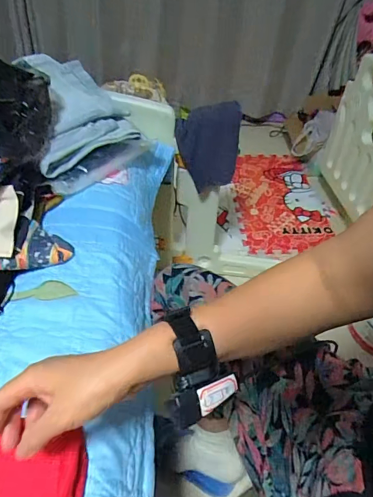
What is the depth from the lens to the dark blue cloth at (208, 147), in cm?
94.8
